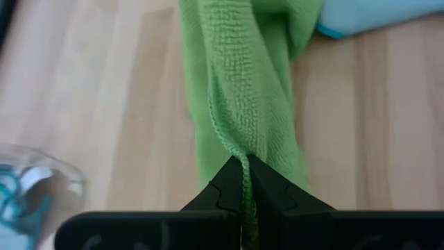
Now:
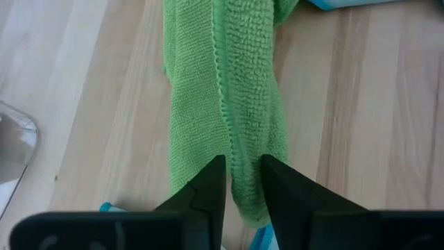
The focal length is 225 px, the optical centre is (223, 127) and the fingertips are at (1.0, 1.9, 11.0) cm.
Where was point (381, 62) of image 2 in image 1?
[407, 82]
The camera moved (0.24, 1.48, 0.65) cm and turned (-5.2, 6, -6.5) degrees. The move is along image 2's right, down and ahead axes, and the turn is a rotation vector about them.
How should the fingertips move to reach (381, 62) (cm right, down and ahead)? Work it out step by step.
In image 1: (407, 82)
Lens distortion: small
With the camera's turn undone = (407, 82) rotated by (5.2, -6, 6.5) degrees = (378, 83)
Parallax in y = 83 - 62 = 21 px
Pixels from centre = 83 - 127 = -44 px
Depth = (focal length * move down - pixels from centre * move ahead) / parallax = (225 * 1.48 - (-44) * 0.65) / 21 = (333 - (-28.6)) / 21 = 361.6 / 21 = 17.2 cm
Right of the camera = (x - centre x) * depth / focal length = (381 - 223) * 17.2 / 225 = 12.1 cm
Down from the camera = (y - centre y) * depth / focal length = (62 - 127) * 17.2 / 225 = -5.0 cm
Offset = (right, down, depth) - fingertips = (12.1, -5.0, 17.2) - (1.0, 1.9, 11.0) = (11.1, -6.9, 6.2) cm
Is that point where the fingertips would close? no
